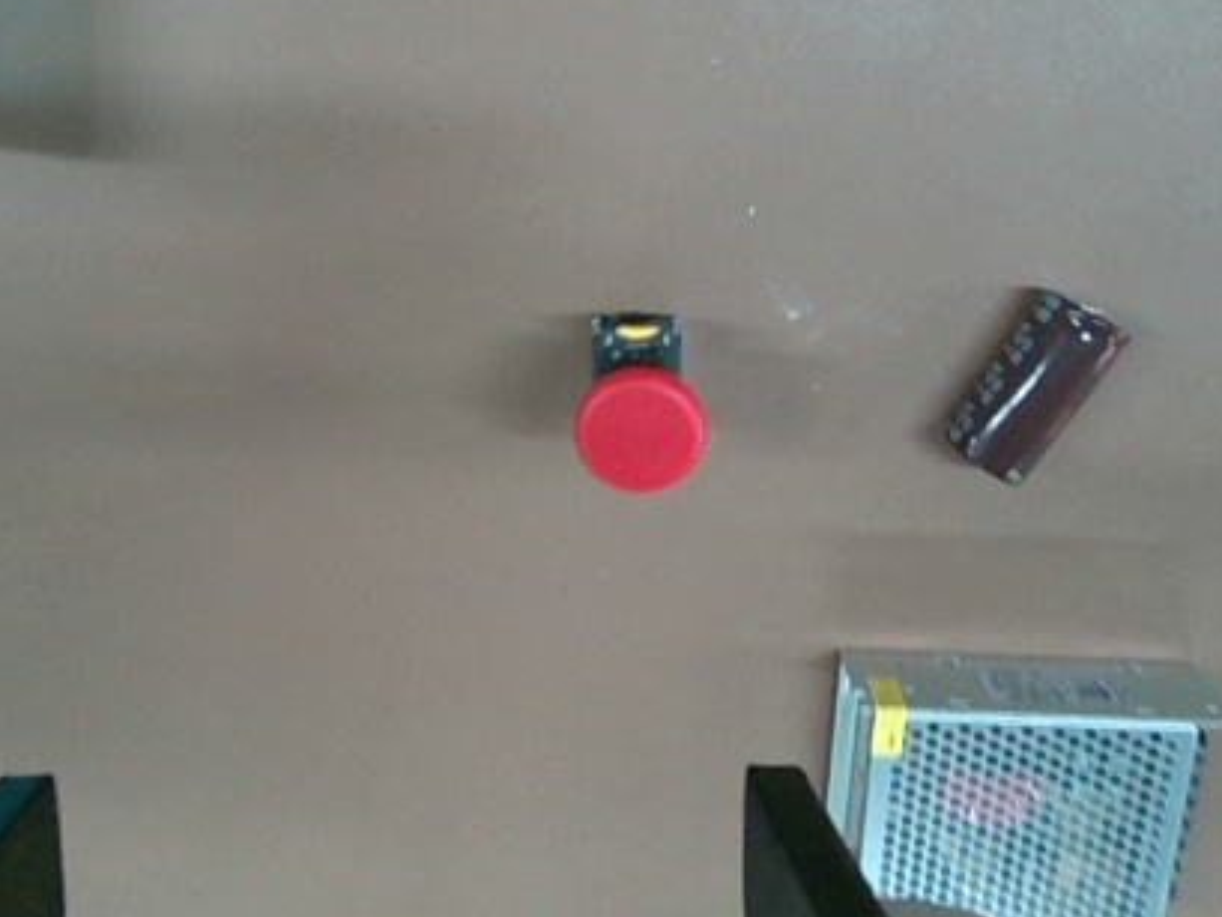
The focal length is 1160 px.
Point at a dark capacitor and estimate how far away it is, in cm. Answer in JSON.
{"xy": [1065, 344], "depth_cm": 36.9}
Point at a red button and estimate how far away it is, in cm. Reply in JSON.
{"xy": [640, 428], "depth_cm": 33.7}
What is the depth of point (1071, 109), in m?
0.369
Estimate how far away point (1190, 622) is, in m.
0.418
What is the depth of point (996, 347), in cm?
39.4
